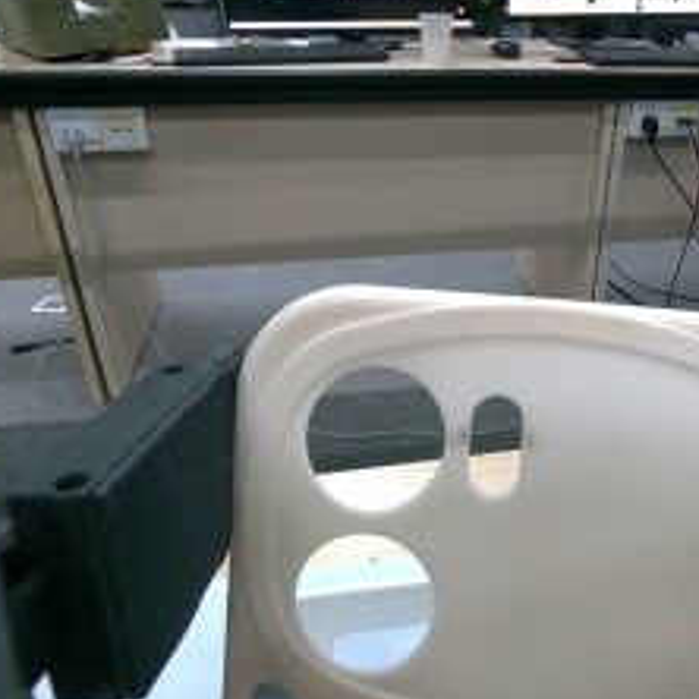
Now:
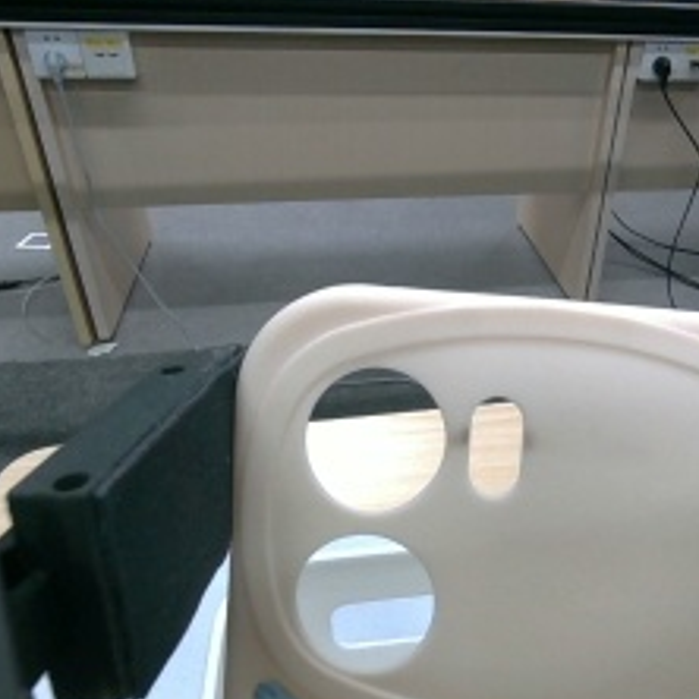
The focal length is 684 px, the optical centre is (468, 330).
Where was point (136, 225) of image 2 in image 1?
[148, 287]
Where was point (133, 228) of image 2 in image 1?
[145, 290]
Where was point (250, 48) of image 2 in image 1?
[257, 119]
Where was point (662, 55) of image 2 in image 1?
[650, 113]
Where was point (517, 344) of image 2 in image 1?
moved
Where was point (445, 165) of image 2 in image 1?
[445, 222]
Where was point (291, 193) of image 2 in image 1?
[297, 253]
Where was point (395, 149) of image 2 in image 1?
[396, 208]
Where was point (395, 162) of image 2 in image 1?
[396, 220]
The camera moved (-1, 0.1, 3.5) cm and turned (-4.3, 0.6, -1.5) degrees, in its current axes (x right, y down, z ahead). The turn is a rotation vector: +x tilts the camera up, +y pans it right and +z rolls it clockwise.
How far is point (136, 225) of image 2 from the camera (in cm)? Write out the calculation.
Same point in image 1: (148, 287)
Lens distortion: small
With the camera's turn undone = (148, 287) rotated by (4.3, -0.6, 1.5) degrees = (139, 226)
Shift in x = 139 - 136 = 3 px, too small to triangulate
Depth ≈ 186.3 cm
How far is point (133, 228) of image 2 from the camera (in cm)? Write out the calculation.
Same point in image 1: (145, 290)
Lens distortion: small
With the camera's turn undone = (145, 290) rotated by (4.3, -0.6, 1.5) degrees = (136, 229)
Shift in x = 136 - 133 = 3 px, too small to triangulate
Depth ≈ 183.9 cm
